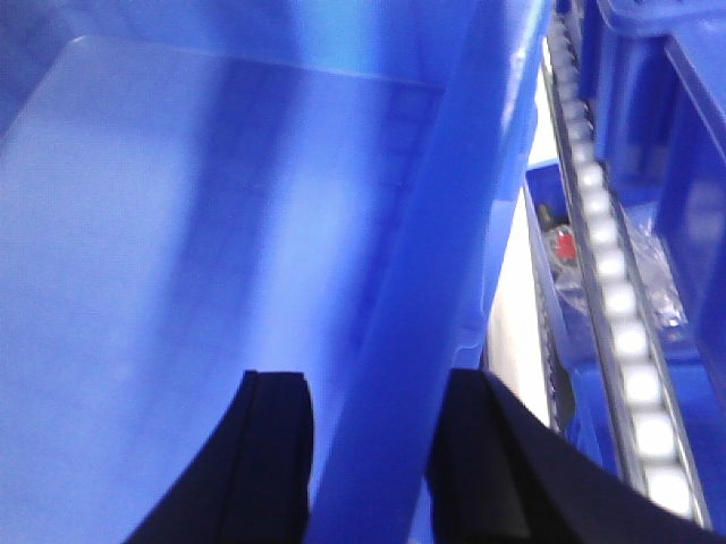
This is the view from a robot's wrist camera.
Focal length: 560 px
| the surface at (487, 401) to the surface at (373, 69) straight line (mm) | 253 |
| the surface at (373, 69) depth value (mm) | 315 |
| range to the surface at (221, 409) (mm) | 268 |
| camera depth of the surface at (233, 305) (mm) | 288 |
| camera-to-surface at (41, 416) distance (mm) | 280 |
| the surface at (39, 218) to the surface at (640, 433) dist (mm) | 395 |
